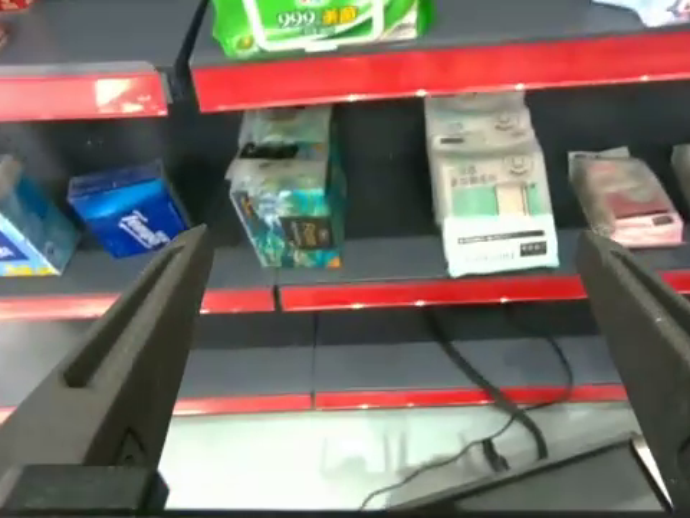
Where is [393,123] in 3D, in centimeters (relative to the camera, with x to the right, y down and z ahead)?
(8.8, -24.8, 87.3)

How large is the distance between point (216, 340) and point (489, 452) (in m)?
0.684

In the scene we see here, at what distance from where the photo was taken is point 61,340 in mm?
1245

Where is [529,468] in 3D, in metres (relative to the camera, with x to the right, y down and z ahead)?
(0.342, 0.387, 0.864)

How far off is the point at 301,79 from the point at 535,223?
452 millimetres

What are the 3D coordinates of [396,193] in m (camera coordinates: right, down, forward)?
(0.093, -0.119, 0.867)

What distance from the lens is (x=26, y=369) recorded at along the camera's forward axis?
1.209 meters

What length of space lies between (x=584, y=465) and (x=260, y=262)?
69.4 cm

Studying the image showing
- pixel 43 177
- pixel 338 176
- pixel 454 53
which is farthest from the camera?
pixel 43 177

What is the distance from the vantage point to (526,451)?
1052mm

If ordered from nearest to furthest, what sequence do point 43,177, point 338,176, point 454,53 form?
point 454,53, point 338,176, point 43,177

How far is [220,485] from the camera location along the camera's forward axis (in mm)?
1107

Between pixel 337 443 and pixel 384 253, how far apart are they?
559mm

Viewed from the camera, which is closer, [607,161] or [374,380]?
[607,161]

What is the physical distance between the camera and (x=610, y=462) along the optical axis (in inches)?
33.60

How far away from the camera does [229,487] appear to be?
110.3 cm

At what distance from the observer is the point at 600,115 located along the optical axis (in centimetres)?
85.1

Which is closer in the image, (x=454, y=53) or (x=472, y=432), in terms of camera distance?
(x=454, y=53)

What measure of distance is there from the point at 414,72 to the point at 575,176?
0.523 meters

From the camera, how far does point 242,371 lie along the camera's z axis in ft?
3.594

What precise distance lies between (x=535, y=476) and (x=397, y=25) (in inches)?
31.67

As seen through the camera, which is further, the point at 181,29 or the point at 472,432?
the point at 472,432

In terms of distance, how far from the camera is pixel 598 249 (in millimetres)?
109
